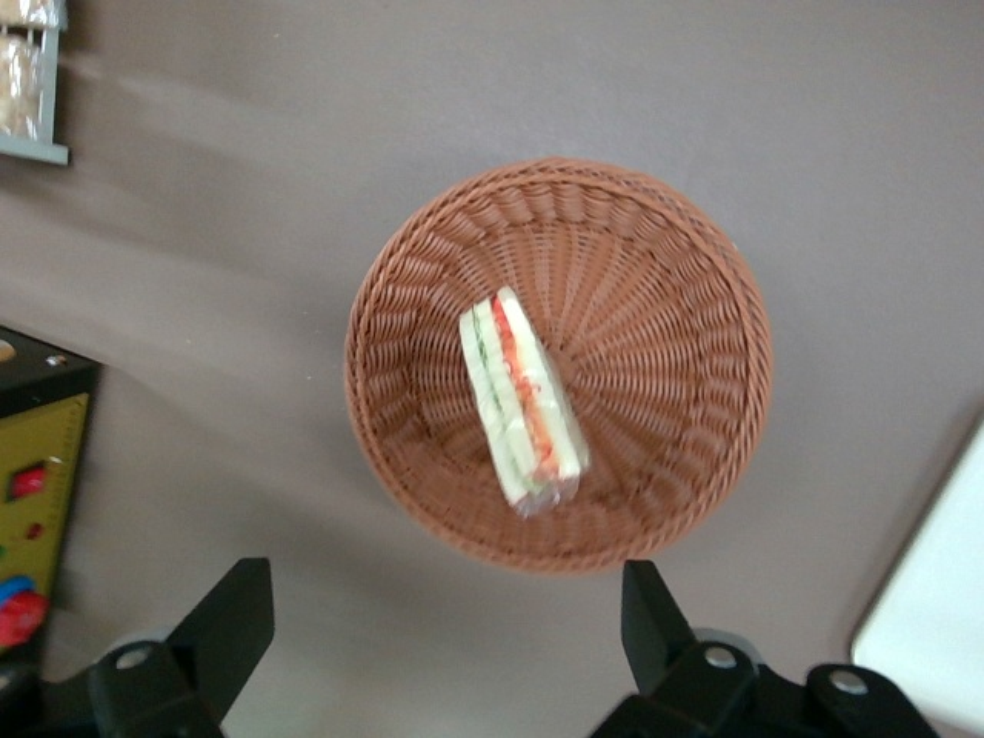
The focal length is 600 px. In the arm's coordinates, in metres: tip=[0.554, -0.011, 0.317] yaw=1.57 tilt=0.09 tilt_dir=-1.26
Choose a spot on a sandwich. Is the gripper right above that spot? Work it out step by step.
Sandwich: at (525, 403)
Going straight down, the gripper lands at: (503, 393)
Error right in the picture ≈ 0.014 m
Error up in the picture ≈ -0.006 m
Picture right, in the arm's axes = (cos(yaw), sin(yaw)) = (cos(1.57), sin(1.57)) = (0.001, 1.000)
Picture up, in the arm's axes = (-sin(yaw), cos(yaw)) = (-1.000, 0.001)
Move = error right × picture right + error up × picture up = 0.014 × (0.001, 1.000) + (-0.006) × (-1.000, 0.001) = (0.006, 0.014) m
New position = tip + move = (0.554, -0.011) + (0.006, 0.014) = (0.560, 0.003) m
Length of the move = √(0.006² + 0.014²) = 0.015 m
Lined up (within 0.02 m)? 0.015 < 0.02, so yes
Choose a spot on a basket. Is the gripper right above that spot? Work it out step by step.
Basket: at (678, 308)
Going straight down, the gripper lands at: (503, 393)
Error right in the picture ≈ 0.124 m
Error up in the picture ≈ 0.046 m
Picture right, in the arm's axes = (cos(yaw), sin(yaw)) = (cos(1.57), sin(1.57)) = (0.001, 1.000)
Picture up, in the arm's axes = (-sin(yaw), cos(yaw)) = (-1.000, 0.001)
Move = error right × picture right + error up × picture up = 0.124 × (0.001, 1.000) + 0.046 × (-1.000, 0.001) = (-0.046, 0.124) m
New position = tip + move = (0.554, -0.011) + (-0.046, 0.124) = (0.508, 0.113) m
Length of the move = √((-0.046)² + 0.124²) = 0.132 m
Lined up (within 0.02 m)? 0.132 ≥ 0.02, so no
